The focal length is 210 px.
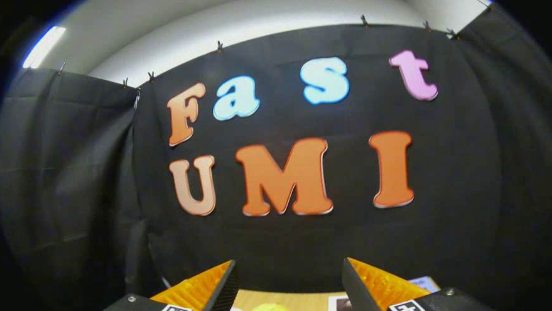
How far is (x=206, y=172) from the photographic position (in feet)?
3.006

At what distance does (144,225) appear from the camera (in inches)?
39.93

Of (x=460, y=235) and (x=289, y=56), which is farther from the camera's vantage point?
(x=289, y=56)

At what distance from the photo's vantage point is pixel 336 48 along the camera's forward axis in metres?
0.782

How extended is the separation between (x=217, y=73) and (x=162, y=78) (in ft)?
1.633

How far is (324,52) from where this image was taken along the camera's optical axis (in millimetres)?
799

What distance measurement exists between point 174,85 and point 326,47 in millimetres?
886

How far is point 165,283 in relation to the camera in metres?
0.983

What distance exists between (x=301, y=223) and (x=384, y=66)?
32.32 inches

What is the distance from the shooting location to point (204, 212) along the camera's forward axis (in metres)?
0.907

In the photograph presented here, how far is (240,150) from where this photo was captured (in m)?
0.861

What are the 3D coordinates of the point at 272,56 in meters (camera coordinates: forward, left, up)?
(0.878, 0.022, 0.545)

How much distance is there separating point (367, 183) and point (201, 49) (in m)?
1.342

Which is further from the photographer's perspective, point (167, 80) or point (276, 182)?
point (167, 80)

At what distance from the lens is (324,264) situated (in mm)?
687

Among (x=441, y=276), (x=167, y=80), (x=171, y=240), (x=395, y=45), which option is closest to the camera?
(x=441, y=276)

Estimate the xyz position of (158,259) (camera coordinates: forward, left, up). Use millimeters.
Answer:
(999, 774, -728)

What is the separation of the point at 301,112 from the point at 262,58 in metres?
0.392

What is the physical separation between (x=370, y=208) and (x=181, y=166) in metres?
0.907

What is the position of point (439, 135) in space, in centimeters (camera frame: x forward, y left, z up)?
(60.3, -61.4, 11.2)

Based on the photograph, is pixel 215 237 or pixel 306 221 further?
pixel 215 237

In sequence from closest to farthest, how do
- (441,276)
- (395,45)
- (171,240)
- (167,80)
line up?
(441,276) → (395,45) → (171,240) → (167,80)

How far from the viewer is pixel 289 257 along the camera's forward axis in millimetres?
740
